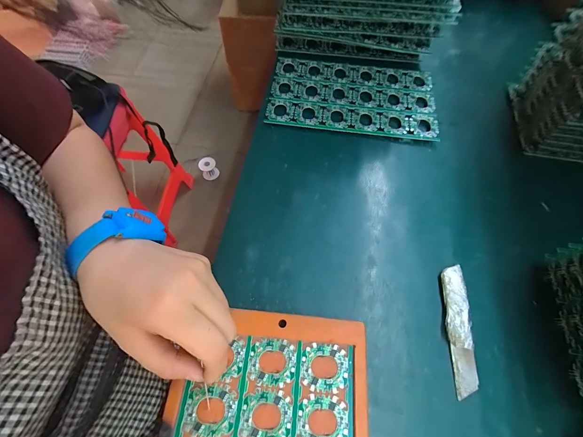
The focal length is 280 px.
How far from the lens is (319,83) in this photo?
36.0 centimetres

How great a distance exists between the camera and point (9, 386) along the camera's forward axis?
156 mm

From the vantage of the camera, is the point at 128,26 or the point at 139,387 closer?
the point at 139,387

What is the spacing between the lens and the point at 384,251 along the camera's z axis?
27.1 cm

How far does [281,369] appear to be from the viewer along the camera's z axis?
0.212 metres

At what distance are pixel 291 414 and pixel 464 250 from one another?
0.692 ft

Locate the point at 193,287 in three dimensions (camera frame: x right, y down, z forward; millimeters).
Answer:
(-61, 43, 174)

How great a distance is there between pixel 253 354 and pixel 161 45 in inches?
68.61

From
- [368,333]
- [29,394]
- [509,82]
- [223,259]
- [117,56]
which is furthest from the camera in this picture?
[117,56]

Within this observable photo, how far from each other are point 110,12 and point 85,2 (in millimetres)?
121

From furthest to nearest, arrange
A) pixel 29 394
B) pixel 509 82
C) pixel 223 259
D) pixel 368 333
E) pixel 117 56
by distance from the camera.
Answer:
pixel 117 56
pixel 509 82
pixel 223 259
pixel 368 333
pixel 29 394

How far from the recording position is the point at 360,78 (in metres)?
0.370

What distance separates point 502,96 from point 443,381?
0.378 meters

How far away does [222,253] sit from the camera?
0.262 meters

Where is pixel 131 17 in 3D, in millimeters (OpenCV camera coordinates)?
(-842, -1060, 1488)

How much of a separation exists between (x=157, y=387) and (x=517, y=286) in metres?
0.365

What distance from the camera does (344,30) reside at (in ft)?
1.171

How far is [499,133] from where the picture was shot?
35.4 centimetres

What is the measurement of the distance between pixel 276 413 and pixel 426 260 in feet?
0.599

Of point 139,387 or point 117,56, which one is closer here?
point 139,387

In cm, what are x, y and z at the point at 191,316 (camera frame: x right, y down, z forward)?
(-5.9, 5.7, 16.6)

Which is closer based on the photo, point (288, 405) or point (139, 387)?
point (288, 405)

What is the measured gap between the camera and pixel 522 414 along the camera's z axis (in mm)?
209
